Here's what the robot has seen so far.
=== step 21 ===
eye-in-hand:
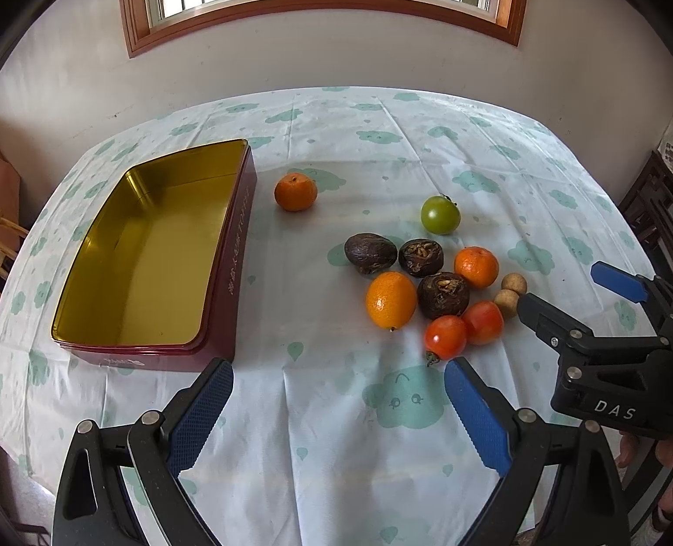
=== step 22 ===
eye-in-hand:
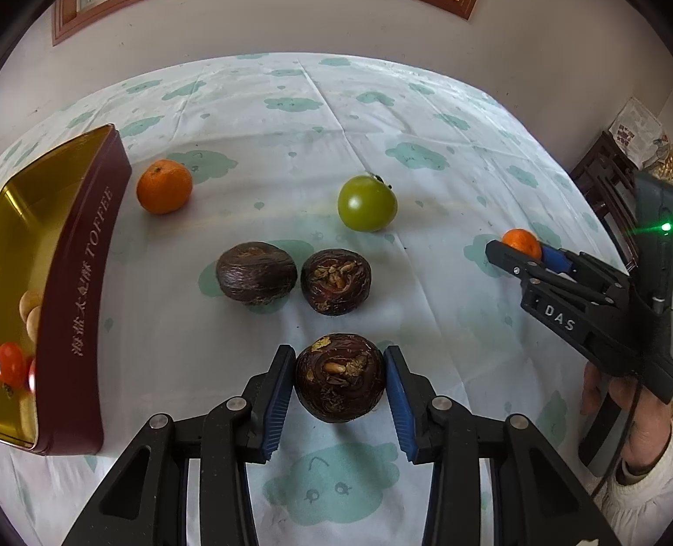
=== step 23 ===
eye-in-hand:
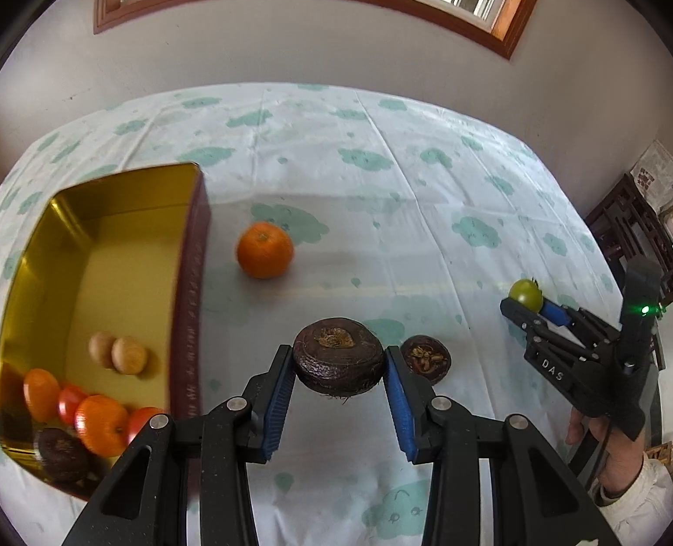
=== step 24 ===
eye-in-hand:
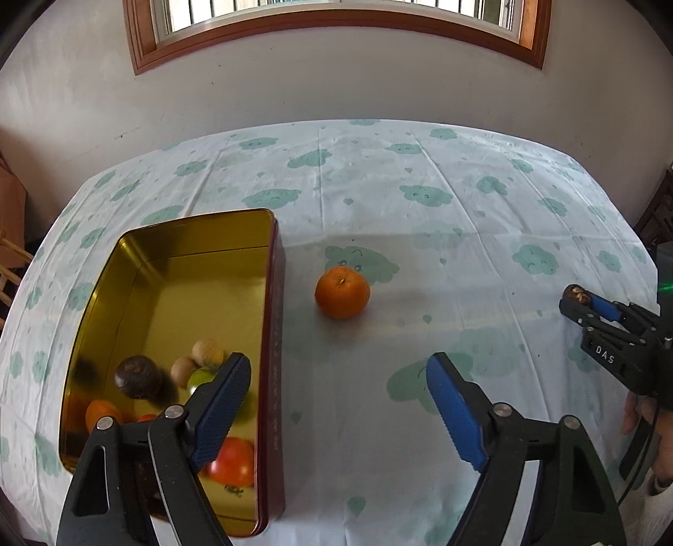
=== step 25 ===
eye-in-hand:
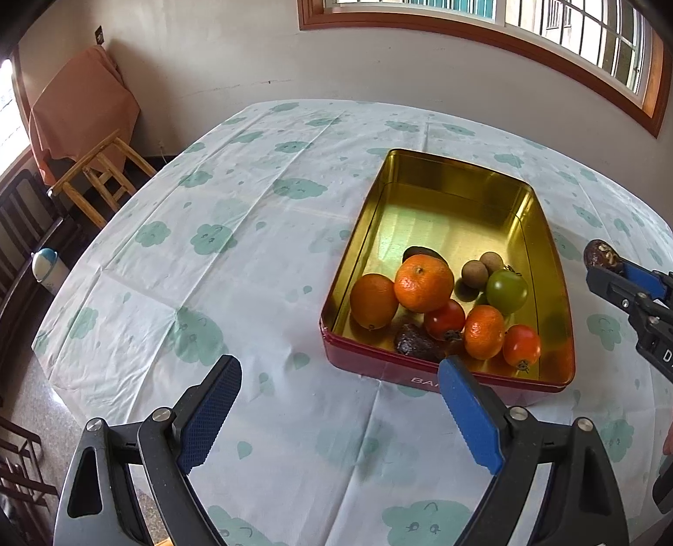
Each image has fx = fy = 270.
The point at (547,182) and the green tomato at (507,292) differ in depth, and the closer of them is the green tomato at (507,292).
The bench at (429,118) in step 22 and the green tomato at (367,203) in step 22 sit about 25.3 cm from each other.
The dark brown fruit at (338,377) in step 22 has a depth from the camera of 9.8 cm.
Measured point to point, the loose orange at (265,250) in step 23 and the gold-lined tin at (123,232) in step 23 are 14.9 cm apart.
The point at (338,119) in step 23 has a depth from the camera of 35.1 cm.
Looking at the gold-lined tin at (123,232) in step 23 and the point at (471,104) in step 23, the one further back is the point at (471,104) in step 23.
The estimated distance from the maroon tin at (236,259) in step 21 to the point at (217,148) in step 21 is 15.4 cm.
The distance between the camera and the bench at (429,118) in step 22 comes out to 30.9 cm.
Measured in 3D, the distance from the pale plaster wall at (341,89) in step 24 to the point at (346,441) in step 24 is 96.6 cm.
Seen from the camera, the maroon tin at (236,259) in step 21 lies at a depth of 20.7 cm.
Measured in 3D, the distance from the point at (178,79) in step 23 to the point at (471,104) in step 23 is 111.3 cm.
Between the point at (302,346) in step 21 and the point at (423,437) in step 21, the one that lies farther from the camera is the point at (302,346) in step 21.
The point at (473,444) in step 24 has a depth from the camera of 6.0 cm.
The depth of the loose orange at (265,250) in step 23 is 17.1 cm.
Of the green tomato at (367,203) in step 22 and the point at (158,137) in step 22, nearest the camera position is the green tomato at (367,203) in step 22.
